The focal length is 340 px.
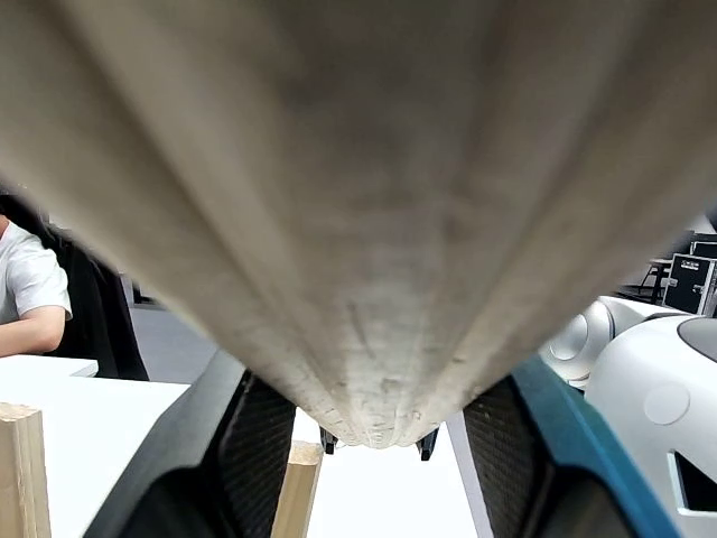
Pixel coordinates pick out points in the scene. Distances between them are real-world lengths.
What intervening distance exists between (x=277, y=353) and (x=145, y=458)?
2.6 cm

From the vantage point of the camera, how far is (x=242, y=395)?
62 mm

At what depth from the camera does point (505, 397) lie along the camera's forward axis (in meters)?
0.063

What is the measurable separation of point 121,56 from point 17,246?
1184mm

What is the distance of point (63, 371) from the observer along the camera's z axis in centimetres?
71.5

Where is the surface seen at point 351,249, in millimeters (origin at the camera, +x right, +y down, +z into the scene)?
(-2, -5, 43)

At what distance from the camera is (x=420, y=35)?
0.102 feet

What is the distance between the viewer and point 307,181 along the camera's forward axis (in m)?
0.037

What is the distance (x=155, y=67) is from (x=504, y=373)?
0.228 ft

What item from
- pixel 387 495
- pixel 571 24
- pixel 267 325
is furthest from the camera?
pixel 387 495

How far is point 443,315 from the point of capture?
0.052 metres

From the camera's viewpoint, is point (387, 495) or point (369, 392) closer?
point (369, 392)

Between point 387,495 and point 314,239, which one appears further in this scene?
point 387,495

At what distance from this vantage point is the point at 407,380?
6.7 centimetres

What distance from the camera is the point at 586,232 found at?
42 mm

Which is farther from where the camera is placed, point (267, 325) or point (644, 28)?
point (267, 325)

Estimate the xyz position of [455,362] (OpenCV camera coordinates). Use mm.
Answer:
(16, 13, 63)

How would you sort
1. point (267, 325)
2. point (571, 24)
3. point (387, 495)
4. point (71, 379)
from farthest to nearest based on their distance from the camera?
1. point (71, 379)
2. point (387, 495)
3. point (267, 325)
4. point (571, 24)

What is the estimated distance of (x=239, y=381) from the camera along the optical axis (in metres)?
0.064

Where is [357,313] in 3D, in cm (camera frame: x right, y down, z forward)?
(-0.2, 0.3, 5.2)

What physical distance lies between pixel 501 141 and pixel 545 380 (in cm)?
4.7
